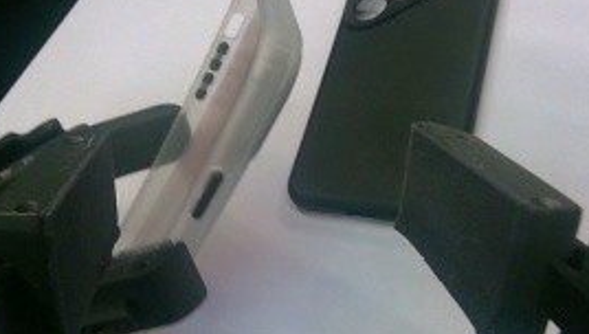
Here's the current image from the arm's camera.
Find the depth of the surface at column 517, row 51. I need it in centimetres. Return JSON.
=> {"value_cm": 22.7}
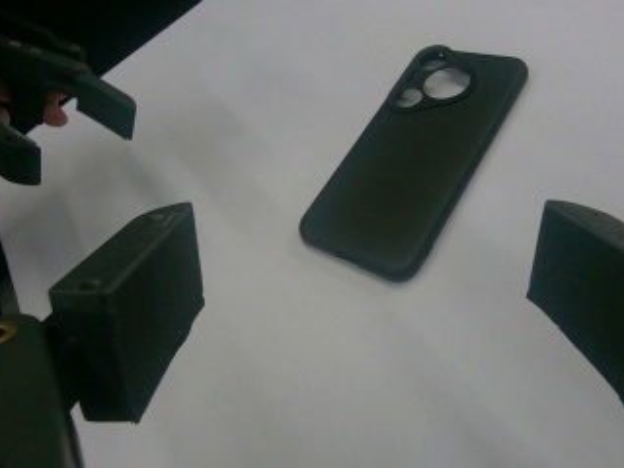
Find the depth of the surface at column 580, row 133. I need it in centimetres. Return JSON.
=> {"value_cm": 22.1}
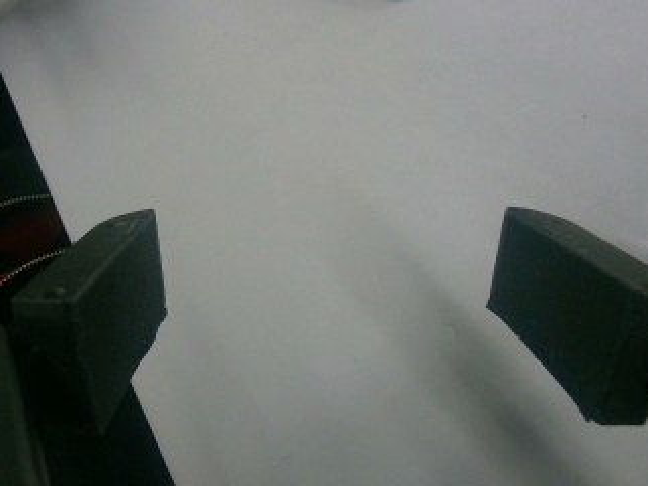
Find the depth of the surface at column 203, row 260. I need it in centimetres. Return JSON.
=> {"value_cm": 17.9}
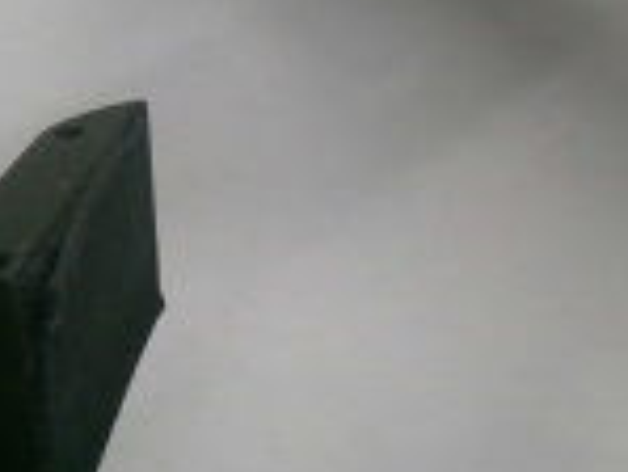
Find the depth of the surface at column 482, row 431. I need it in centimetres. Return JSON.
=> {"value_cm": 20.2}
